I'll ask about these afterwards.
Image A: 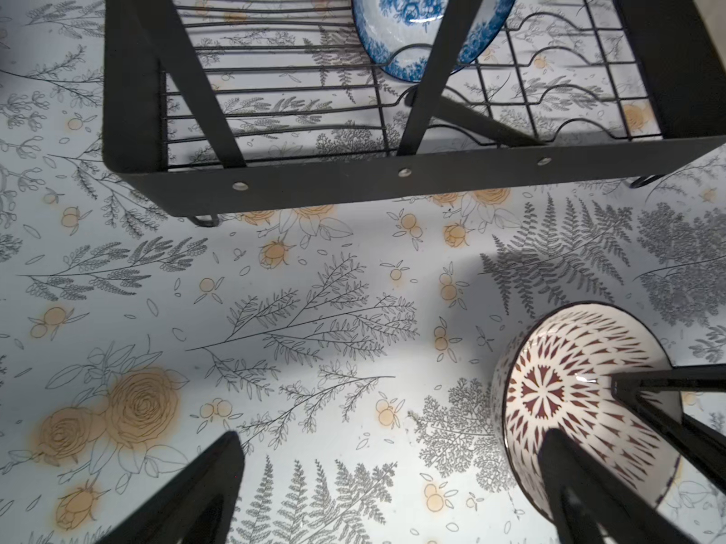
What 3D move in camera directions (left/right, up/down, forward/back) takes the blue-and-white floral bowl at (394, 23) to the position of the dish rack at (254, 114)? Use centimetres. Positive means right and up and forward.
(-10.9, -6.7, 0.0)

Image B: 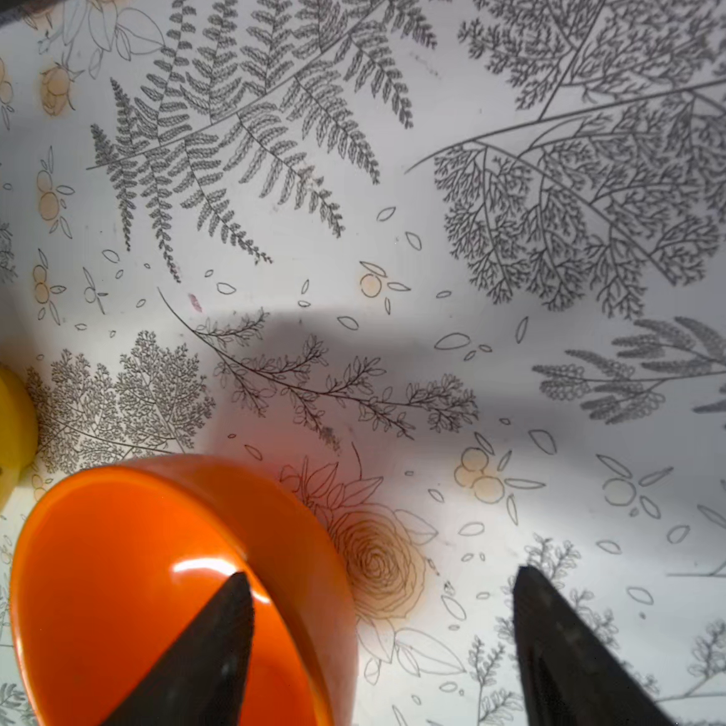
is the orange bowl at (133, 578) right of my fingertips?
nope

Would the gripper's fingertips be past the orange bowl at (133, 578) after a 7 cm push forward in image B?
yep

